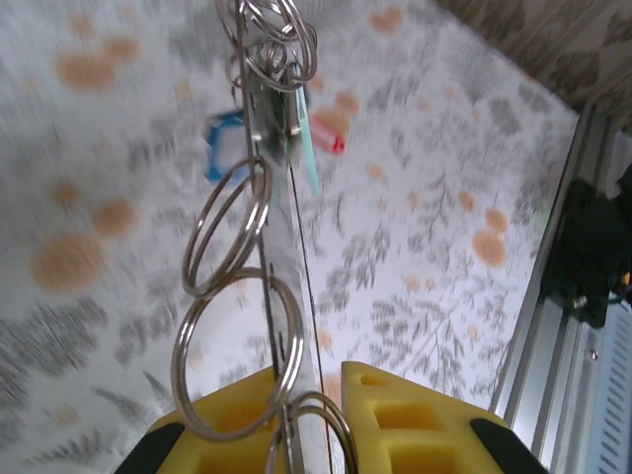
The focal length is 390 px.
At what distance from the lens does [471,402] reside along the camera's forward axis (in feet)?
0.991

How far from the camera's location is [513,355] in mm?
337

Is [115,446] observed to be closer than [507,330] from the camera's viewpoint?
Yes

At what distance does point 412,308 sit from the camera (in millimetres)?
323

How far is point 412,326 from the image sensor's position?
315 mm

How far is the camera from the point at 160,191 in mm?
294

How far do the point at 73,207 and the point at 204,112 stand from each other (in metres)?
0.138

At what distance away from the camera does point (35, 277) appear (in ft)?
0.783

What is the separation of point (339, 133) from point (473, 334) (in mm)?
227

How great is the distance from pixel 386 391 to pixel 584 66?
0.707m

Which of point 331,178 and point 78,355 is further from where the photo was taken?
point 331,178

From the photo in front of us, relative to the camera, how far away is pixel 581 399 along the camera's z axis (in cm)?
33.9

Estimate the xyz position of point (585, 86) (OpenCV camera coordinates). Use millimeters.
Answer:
(419, -238, 600)

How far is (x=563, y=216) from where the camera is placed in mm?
445

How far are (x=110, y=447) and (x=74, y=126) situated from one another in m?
0.230

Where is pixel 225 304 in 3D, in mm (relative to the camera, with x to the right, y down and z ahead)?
(-66, 47, 271)
